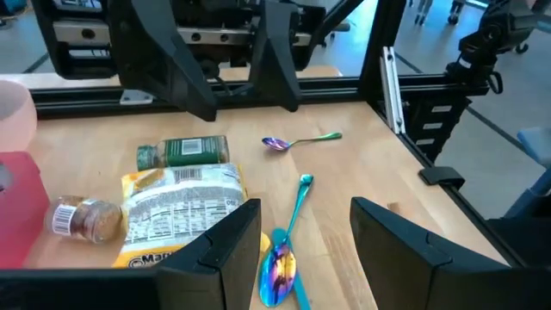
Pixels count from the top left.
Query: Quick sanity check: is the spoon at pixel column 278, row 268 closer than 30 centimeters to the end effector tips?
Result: yep
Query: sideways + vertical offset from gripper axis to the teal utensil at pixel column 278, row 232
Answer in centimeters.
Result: left by 1.0 centimeters, then down by 12.4 centimeters
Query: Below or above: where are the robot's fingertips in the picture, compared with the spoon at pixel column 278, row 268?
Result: above
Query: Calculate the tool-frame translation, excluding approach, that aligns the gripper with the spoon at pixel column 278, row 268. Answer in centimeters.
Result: left by 1.0 centimeters, then down by 13.0 centimeters
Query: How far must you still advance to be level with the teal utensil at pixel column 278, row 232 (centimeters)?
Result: 15.9 centimeters
